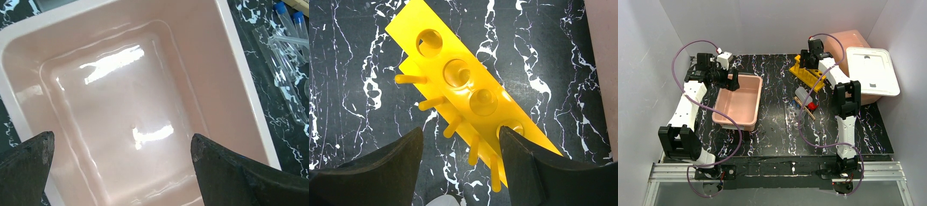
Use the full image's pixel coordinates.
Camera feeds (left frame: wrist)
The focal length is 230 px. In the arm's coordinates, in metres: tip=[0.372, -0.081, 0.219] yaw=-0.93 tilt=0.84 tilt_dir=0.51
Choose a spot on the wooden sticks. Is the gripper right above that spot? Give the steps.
Wooden sticks: at (302, 1)
Going straight down, the gripper lands at: (103, 114)
Offset right in the picture ≈ 0.302 m
Offset up in the picture ≈ 0.174 m
Picture right, in the arm's axes = (cos(yaw), sin(yaw)) = (cos(-0.93), sin(-0.93)) = (0.598, -0.802)
Picture up, in the arm's axes = (-sin(yaw), cos(yaw)) = (0.802, 0.598)
Move = offset right × picture right + offset up × picture up = 0.302 × (0.598, -0.802) + 0.174 × (0.802, 0.598) = (0.320, -0.138) m
Target = tip + move = (0.372, -0.081) + (0.320, -0.138) = (0.692, -0.219) m
Distance to move = √(0.320² + (-0.138)²) = 0.348 m
Lined up (within 0.02 m)? 0.348 ≥ 0.02, so no
